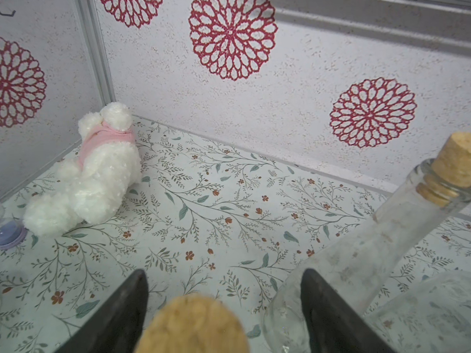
On the wrist cam picture, the cork at column 469, row 155 is away from where the fingers aim, vertically, by 3.8 centimetres up.
For the fingers to line up with the plush toy at column 96, row 176, the hand should shift 20.9 centimetres to the left.
From the fingertips, the distance to the corked bottle at column 355, row 264 comes to 14.2 centimetres.
To be in line with the cork at column 469, row 155, the fingertips should slide 12.5 centimetres to the right.
